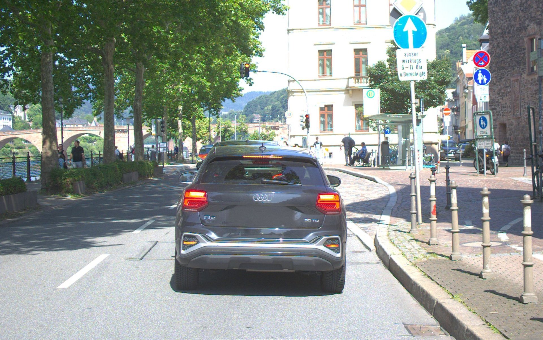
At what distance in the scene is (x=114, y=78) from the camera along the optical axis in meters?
43.9

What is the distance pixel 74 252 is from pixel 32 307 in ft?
14.9

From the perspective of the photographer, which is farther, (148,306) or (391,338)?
(148,306)

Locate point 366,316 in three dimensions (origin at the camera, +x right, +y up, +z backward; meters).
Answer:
(0.90, -1.38, -9.04)

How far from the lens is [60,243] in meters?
15.4

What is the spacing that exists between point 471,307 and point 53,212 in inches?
659

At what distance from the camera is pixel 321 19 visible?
73527mm

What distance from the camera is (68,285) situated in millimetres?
10596

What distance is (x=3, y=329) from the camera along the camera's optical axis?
821 centimetres

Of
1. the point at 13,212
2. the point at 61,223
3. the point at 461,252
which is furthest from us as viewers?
the point at 13,212

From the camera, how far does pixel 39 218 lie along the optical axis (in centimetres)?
2231

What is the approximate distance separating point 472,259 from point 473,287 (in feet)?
6.90

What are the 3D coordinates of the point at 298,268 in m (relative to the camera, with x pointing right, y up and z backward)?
(0.28, -0.99, -9.50)

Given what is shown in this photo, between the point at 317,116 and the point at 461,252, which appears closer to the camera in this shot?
the point at 461,252

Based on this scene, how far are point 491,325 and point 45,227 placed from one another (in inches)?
514

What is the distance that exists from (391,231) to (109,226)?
5.92 m

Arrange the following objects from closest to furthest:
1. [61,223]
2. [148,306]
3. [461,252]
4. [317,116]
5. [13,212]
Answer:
[148,306] → [461,252] → [61,223] → [13,212] → [317,116]

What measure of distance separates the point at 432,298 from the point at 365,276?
7.66 ft

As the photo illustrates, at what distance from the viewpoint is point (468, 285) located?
954cm

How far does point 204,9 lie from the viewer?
39.0m

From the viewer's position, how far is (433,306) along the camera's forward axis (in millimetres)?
9172

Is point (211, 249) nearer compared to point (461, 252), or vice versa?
point (211, 249)

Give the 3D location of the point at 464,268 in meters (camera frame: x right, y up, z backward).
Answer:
(2.16, -1.13, -10.78)
